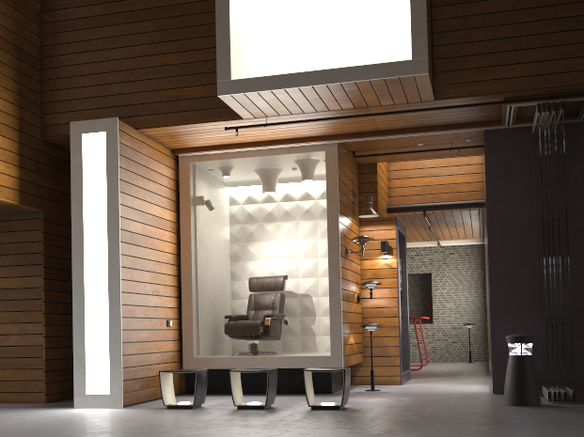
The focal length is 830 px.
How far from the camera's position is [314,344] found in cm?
1157

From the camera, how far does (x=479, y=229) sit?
15.3 m

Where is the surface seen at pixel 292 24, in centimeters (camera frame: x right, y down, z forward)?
(0, -223, 993)

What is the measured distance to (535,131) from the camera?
9.14m

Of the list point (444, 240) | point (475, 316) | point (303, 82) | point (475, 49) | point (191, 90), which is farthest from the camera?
point (475, 316)

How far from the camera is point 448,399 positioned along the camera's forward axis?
8.87 m

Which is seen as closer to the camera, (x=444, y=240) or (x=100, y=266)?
(x=100, y=266)

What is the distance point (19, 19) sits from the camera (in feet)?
30.6

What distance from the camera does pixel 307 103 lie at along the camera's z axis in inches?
339

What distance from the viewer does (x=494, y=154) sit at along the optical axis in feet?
32.3

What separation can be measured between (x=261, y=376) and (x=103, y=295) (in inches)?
97.7

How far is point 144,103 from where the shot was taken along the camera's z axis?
941cm

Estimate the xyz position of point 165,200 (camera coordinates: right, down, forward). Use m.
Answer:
(-1.54, -0.22, 10.09)

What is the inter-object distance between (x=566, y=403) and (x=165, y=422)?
13.0 ft

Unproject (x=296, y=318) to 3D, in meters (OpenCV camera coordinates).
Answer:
(0.07, 1.40, 11.68)

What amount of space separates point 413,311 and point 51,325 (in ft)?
39.5

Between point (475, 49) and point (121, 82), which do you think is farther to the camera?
point (121, 82)

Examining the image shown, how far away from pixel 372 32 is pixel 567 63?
2.26 meters

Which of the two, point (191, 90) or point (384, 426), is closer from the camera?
point (384, 426)

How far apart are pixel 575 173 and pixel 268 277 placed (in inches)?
162

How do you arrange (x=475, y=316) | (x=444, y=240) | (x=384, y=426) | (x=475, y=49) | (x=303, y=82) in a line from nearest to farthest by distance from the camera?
(x=384, y=426)
(x=303, y=82)
(x=475, y=49)
(x=444, y=240)
(x=475, y=316)

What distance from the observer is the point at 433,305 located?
19054mm

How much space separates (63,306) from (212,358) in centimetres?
191
